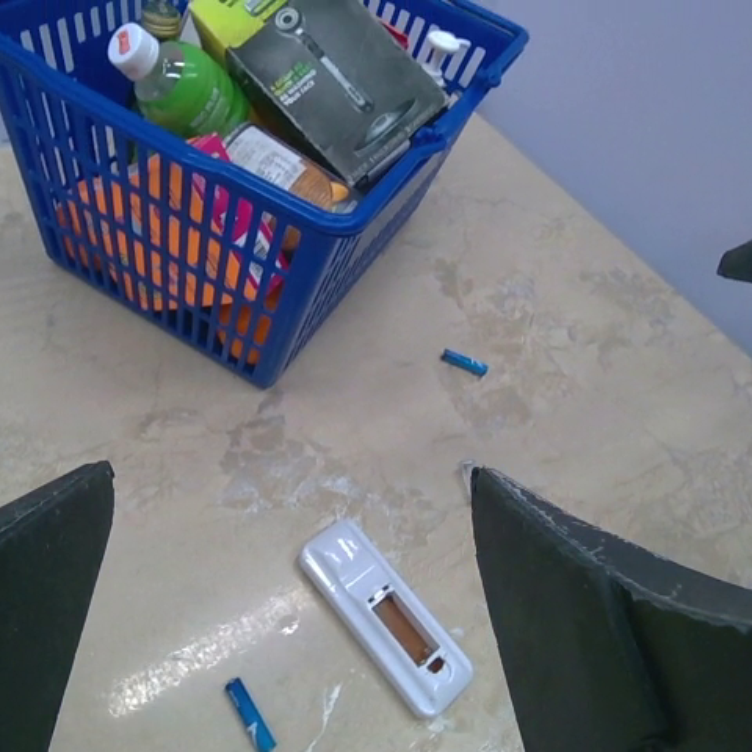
Q: Estimate the distance from the fingertips to the blue battery at (256,727). In cm, please. Digits only.
A: 26.3
